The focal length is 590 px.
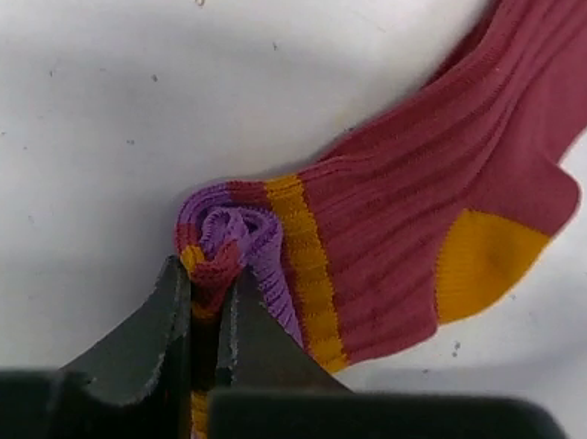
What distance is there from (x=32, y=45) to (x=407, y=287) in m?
0.134

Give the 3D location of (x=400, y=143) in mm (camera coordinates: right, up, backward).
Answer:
(32, 23, -179)

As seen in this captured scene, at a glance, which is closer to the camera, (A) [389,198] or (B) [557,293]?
(A) [389,198]

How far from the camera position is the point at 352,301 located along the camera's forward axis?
18.5 centimetres

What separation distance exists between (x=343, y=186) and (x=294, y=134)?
21mm

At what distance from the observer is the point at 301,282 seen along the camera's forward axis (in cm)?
17.4

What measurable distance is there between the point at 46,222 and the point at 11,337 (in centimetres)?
3.3

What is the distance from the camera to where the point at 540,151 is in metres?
0.208

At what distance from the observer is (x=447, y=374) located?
245 mm

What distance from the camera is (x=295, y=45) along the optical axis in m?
0.161

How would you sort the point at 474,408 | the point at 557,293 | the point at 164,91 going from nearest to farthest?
the point at 474,408
the point at 164,91
the point at 557,293

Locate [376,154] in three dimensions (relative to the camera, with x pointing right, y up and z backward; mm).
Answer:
(24, 20, -176)

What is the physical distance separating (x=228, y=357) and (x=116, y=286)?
8.1cm

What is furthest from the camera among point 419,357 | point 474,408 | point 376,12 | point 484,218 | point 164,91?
point 419,357

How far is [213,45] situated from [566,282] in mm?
195

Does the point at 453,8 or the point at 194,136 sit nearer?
the point at 194,136

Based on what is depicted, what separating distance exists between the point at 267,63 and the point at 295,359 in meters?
0.097

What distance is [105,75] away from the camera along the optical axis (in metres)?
0.138

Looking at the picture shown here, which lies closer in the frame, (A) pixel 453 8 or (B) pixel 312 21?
(B) pixel 312 21

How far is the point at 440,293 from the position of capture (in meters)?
0.208

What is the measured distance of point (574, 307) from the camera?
0.899 feet

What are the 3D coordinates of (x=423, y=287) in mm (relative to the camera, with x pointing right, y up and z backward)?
(43, -23, -200)

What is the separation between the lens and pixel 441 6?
0.182 metres
